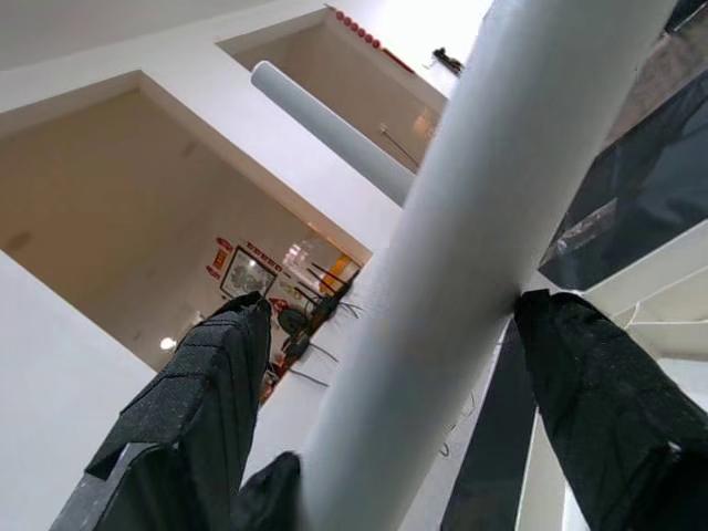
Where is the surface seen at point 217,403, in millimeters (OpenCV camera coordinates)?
(-22, 23, 71)

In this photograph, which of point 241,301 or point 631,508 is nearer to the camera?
point 631,508

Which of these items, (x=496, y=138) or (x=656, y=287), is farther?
(x=656, y=287)

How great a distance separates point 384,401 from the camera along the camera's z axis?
0.314 feet

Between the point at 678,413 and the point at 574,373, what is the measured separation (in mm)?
17

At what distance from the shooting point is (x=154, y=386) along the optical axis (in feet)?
0.233

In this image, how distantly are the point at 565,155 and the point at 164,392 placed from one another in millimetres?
80

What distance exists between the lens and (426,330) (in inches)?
3.63

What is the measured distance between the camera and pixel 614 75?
0.080 metres

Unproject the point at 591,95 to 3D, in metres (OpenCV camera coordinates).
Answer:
(0.042, -0.029, 0.079)

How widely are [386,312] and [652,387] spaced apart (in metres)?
0.048

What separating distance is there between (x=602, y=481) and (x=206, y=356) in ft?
0.220

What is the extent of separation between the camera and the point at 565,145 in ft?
0.267

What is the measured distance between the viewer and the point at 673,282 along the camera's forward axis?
0.333 m

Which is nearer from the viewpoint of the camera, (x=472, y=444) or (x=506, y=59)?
(x=506, y=59)

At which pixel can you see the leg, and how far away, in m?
(487, 242), 0.087 m

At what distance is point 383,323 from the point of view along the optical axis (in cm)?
9.6

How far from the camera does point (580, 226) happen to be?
62.6 centimetres
